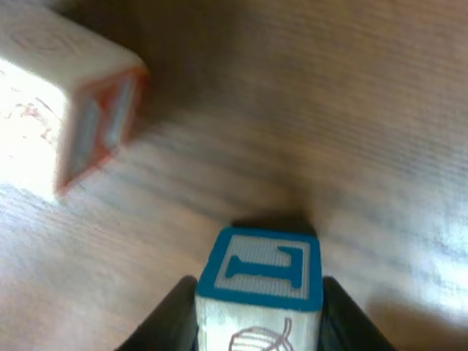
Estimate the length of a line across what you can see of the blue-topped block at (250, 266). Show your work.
Actual size ≈ 2.8 cm
Edges: (209, 261), (321, 275)
Size in pixels = √((321 − 209)² + (275 − 261)²) = 113 px
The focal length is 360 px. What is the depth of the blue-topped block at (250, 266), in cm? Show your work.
Depth = focal length × actual size / size in pixels = 360 × 2.8 / 113 = 8.9 cm
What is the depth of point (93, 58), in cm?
7.7
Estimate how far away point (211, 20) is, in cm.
8.6
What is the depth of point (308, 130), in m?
0.092
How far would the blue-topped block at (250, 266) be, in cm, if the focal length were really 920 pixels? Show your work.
Depth = focal length × actual size / size in pixels = 920 × 2.8 / 113 = 22.8 cm
